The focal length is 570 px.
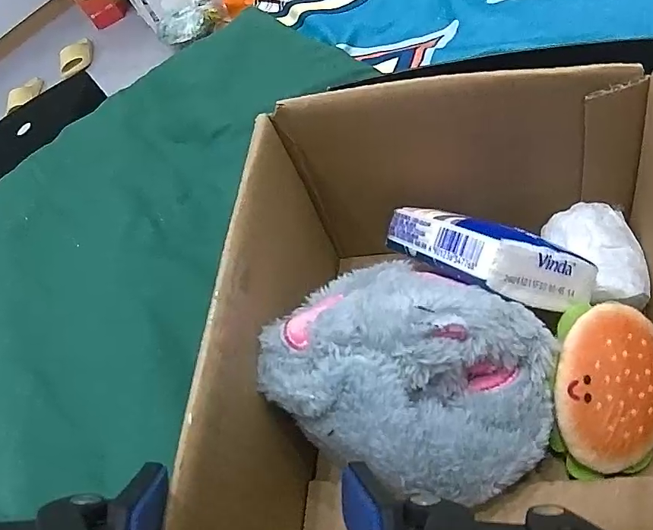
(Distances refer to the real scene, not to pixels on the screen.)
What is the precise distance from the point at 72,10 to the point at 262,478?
97.20 inches

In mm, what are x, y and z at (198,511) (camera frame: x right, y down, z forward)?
(-34, 66, 138)

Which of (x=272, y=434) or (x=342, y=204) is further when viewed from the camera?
(x=342, y=204)

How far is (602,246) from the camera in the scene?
0.202 m

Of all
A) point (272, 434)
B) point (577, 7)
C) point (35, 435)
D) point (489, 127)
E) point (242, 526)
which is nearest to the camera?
point (242, 526)

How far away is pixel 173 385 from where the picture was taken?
0.285 meters

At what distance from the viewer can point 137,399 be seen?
288 millimetres

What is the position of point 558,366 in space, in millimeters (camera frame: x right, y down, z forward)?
(79, 32, 177)

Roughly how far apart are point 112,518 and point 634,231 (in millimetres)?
222

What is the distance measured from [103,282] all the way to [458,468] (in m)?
0.272

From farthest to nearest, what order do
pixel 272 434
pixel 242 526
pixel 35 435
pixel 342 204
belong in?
pixel 35 435 > pixel 342 204 > pixel 272 434 > pixel 242 526

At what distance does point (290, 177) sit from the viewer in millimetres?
227

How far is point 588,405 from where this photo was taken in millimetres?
170

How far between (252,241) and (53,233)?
0.941ft

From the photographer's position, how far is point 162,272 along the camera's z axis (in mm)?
337

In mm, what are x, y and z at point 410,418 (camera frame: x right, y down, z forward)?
(25, 44, 159)

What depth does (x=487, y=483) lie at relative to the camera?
6.35 inches

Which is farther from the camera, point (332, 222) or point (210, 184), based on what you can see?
point (210, 184)

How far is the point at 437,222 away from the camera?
0.204 meters

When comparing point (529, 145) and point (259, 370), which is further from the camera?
point (529, 145)

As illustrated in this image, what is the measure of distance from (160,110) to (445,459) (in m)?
0.386

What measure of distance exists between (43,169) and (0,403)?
232 millimetres

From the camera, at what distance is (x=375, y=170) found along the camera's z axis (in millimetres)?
233
